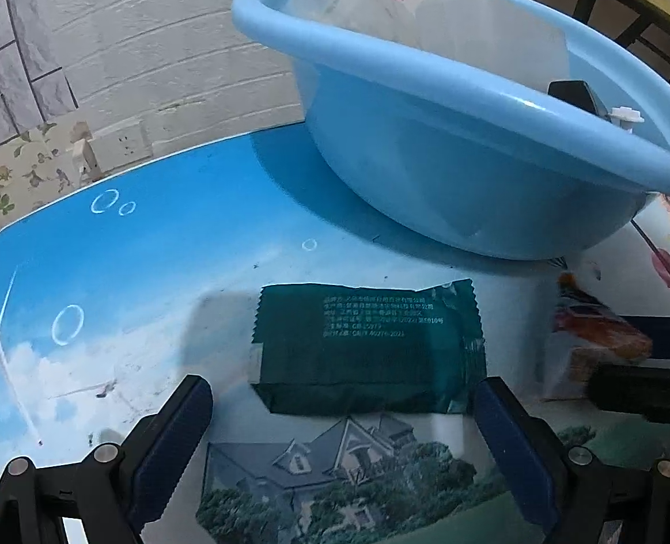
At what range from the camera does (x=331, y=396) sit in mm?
114

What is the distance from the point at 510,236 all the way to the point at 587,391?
0.07 m

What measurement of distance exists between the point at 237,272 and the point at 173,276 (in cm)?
3.0

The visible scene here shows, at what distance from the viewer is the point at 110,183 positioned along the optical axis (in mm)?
185

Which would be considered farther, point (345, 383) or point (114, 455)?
point (345, 383)

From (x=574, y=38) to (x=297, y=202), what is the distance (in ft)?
0.78

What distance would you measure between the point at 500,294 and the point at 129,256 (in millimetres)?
174

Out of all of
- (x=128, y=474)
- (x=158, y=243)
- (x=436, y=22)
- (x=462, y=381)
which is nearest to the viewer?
(x=128, y=474)

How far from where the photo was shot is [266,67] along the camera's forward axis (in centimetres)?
56.5

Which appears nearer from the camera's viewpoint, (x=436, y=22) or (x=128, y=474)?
(x=128, y=474)

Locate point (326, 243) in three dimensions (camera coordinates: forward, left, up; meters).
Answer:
(0.157, 0.004, 0.013)

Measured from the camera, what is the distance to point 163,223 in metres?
0.17

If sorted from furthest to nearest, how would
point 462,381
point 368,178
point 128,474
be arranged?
point 368,178
point 462,381
point 128,474

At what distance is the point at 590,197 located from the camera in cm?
8.6

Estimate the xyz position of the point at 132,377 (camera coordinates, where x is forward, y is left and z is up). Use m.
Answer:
(0.119, 0.080, -0.041)

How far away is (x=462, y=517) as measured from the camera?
92mm

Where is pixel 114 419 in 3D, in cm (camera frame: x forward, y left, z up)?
(10.9, 8.6, -5.6)

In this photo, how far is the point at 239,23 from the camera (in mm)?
91

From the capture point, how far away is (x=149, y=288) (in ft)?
0.47

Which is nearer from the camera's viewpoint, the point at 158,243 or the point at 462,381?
the point at 462,381

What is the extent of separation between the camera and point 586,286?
14.7cm

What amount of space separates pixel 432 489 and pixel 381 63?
123 mm

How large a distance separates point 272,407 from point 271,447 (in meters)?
0.01
